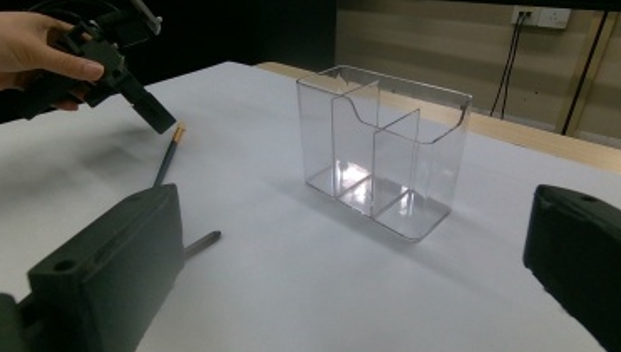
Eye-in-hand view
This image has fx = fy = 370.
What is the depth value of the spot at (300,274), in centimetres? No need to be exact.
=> 26 cm
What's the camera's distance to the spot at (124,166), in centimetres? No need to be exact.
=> 40 cm
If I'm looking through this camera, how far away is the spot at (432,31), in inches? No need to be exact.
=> 58 in
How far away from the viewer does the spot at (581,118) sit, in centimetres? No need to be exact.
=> 128 cm
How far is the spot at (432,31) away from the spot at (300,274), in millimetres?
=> 1480 mm
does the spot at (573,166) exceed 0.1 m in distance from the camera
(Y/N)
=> Y
